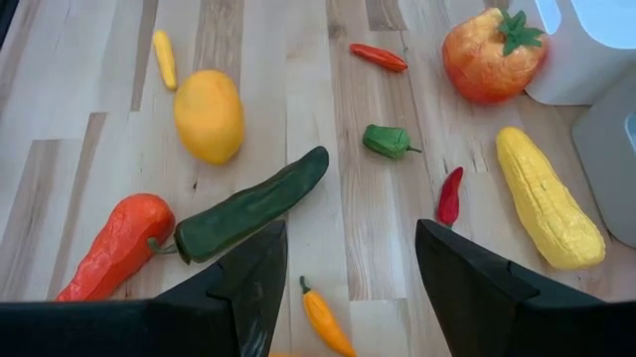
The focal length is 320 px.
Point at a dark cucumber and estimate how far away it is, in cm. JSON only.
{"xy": [253, 202], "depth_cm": 23.3}
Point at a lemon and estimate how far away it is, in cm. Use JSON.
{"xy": [210, 114], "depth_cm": 23.6}
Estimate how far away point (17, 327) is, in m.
0.036
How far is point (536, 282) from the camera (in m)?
0.065
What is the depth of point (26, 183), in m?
0.262
